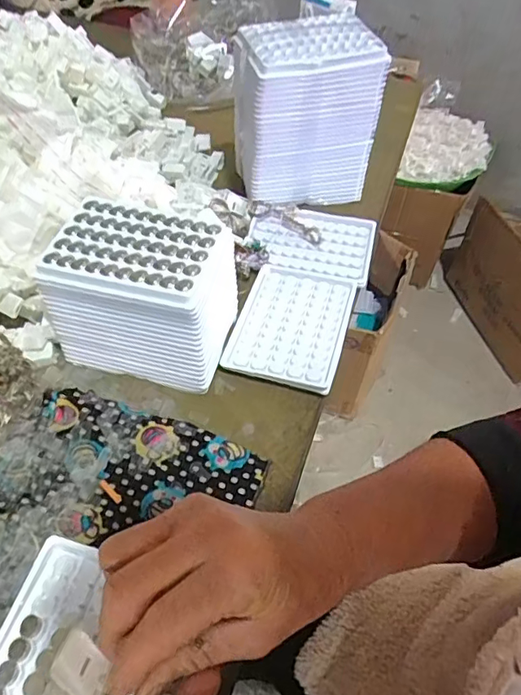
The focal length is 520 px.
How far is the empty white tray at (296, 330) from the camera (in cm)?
46.6
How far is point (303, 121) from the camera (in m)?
0.500
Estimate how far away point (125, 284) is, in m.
0.380
